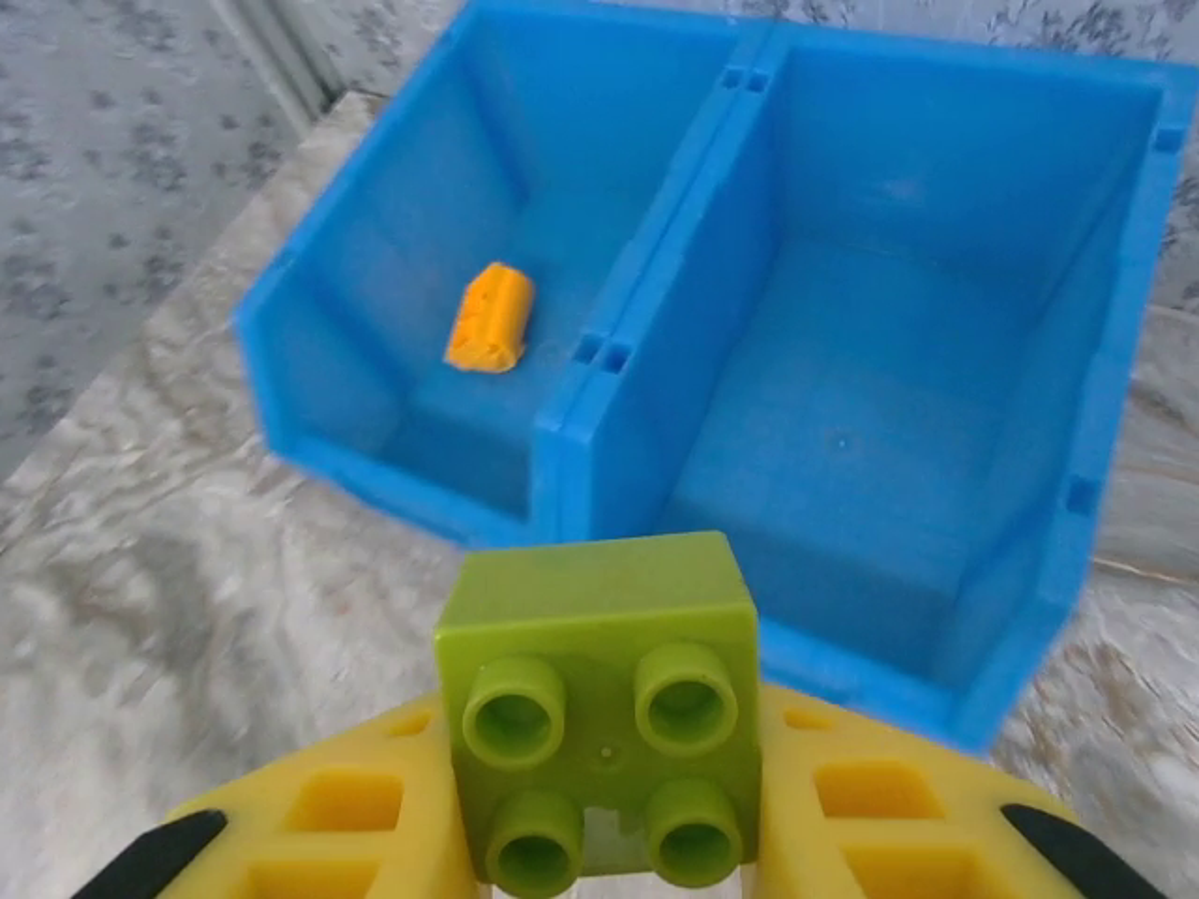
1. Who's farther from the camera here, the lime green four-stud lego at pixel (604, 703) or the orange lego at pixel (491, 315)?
orange lego
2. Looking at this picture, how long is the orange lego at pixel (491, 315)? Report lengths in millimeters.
56
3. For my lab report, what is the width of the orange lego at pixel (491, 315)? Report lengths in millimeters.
39
